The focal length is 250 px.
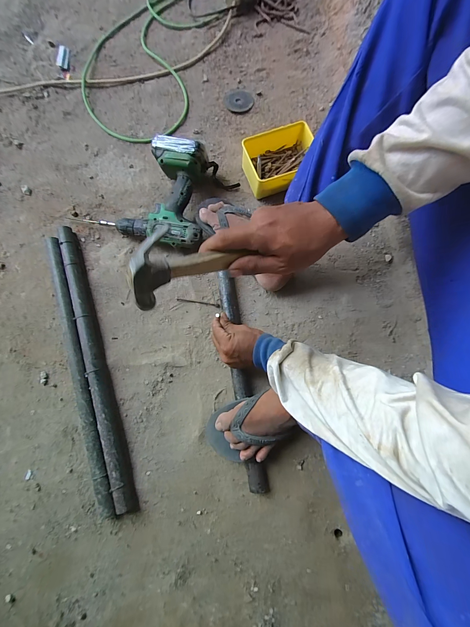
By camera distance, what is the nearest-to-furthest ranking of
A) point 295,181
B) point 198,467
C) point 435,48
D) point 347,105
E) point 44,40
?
point 435,48 < point 347,105 < point 295,181 < point 198,467 < point 44,40

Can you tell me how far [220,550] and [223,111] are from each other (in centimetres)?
97.1

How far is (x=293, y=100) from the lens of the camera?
0.66m

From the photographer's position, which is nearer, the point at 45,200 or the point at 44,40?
the point at 45,200

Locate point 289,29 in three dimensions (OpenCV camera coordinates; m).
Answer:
(0.153, -0.792, 0.711)

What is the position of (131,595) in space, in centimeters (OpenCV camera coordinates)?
(-18.4, 50.0, 45.2)

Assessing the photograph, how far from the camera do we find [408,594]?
0.19 metres

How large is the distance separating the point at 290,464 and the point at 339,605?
9.01 inches

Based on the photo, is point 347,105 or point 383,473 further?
point 347,105

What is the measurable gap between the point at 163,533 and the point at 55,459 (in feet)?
0.83

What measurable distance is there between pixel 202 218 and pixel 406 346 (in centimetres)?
50.2

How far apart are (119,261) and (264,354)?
40.1cm

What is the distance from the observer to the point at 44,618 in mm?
443

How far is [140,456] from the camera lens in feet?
1.66

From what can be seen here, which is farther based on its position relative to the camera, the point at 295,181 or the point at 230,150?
the point at 230,150

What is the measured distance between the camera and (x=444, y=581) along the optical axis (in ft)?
0.59

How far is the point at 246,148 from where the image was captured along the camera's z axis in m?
0.57

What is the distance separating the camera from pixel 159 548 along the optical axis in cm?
46.5

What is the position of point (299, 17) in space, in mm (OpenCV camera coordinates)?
(181, -833, 717)

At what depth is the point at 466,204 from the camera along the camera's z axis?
307 millimetres

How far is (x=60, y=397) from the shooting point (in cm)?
53.1

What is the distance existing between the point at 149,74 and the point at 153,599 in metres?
1.17

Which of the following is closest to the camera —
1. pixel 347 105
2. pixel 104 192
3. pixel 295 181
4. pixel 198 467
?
pixel 347 105
